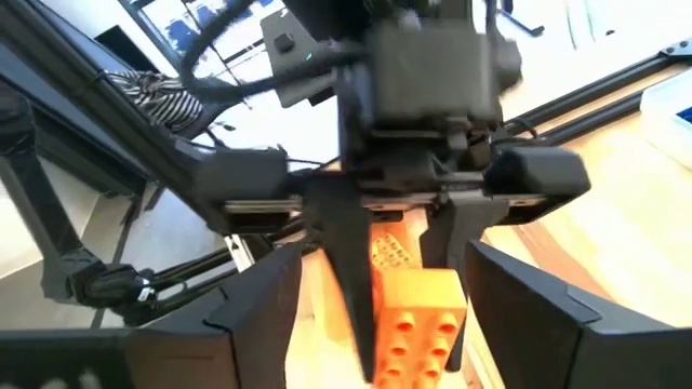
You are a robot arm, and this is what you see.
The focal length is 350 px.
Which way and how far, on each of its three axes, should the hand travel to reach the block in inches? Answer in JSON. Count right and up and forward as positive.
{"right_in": 0.5, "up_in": -1.2, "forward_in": 0.4}
